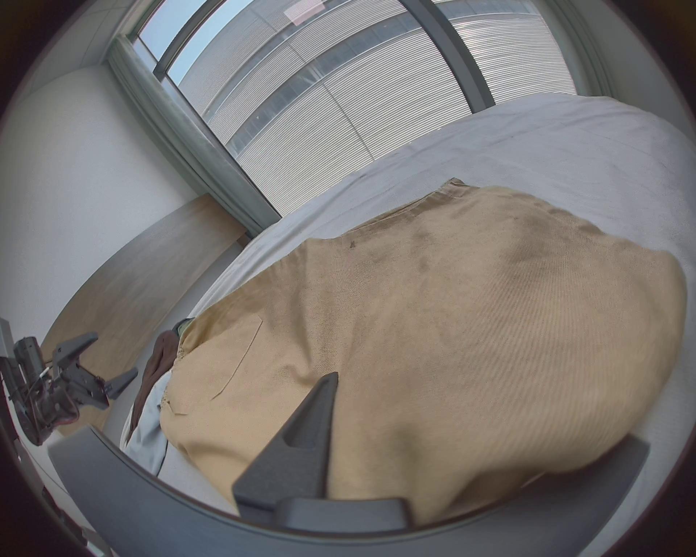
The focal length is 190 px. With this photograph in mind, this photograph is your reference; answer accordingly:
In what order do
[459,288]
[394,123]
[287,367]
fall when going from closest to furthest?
[459,288] → [287,367] → [394,123]

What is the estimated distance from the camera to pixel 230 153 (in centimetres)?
96.7

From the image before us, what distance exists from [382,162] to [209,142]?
104.9cm

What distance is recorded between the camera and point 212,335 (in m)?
0.236

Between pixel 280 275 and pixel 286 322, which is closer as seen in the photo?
pixel 286 322

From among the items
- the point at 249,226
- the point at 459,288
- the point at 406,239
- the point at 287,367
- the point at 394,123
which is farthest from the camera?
the point at 249,226

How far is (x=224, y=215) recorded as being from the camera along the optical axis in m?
1.067

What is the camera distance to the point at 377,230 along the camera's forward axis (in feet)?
0.671

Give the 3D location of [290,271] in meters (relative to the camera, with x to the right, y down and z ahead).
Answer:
(-0.065, -0.008, 0.209)

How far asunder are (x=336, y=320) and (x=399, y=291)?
49 mm

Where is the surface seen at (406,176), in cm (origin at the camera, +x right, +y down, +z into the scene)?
(11.0, -19.0, 31.4)

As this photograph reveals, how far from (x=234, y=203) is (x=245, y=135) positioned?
44.4cm

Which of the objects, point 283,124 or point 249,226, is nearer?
point 283,124

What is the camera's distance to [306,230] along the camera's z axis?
43.1 centimetres

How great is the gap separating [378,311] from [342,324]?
0.090 ft

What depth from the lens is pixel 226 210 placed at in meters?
1.087

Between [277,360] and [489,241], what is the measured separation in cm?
18.5

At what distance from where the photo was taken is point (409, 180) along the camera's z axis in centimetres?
28.7

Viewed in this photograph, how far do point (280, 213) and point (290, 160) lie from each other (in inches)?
13.76

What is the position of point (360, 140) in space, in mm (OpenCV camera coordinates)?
(71, -733, 858)

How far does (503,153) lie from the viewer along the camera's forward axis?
0.594ft

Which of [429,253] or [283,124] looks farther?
[283,124]

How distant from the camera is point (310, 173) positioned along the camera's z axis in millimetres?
1003
